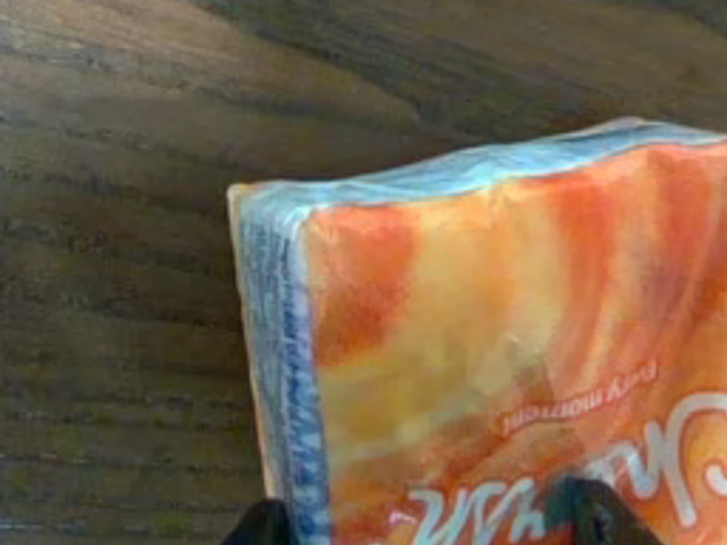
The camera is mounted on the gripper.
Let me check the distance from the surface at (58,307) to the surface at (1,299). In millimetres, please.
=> Approximately 5 mm.
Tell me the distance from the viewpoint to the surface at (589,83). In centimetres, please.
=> Approximately 11.0 cm.
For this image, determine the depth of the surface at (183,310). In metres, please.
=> Approximately 0.100 m.
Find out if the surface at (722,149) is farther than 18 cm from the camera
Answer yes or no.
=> No.
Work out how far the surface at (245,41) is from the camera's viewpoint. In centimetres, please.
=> Approximately 9.7 cm.
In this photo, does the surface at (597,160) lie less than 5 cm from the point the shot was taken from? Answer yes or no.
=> No.
